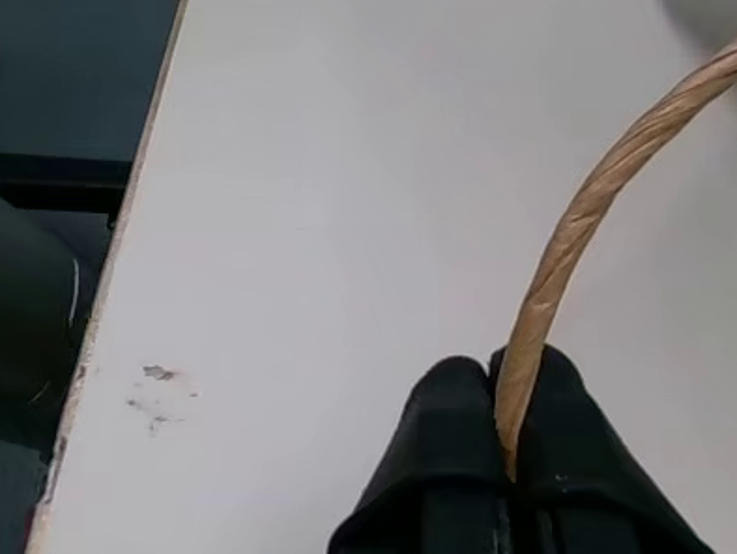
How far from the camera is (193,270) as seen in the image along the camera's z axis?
0.143 m

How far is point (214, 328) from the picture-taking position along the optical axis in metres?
0.137

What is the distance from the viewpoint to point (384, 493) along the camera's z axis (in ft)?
0.212

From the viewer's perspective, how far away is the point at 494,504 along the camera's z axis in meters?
0.063

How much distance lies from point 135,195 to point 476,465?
0.110 metres

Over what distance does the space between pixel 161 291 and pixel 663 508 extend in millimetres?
103

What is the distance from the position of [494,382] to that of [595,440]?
14mm

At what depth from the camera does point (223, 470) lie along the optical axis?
0.400 feet

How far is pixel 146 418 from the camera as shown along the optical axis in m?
0.127

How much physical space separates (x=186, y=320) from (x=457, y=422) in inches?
3.12

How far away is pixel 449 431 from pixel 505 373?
0.41 inches

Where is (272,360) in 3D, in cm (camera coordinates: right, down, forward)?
(-1.7, 1.5, 13.4)

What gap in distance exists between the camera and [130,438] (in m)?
0.124

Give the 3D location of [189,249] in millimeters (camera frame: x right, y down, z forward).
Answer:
(-35, -5, 146)

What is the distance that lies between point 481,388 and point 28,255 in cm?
28.6

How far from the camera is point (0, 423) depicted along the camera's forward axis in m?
0.332

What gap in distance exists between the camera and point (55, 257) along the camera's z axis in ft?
1.099

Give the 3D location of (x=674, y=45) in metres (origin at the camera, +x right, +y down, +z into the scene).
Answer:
(0.079, -0.060, 0.188)
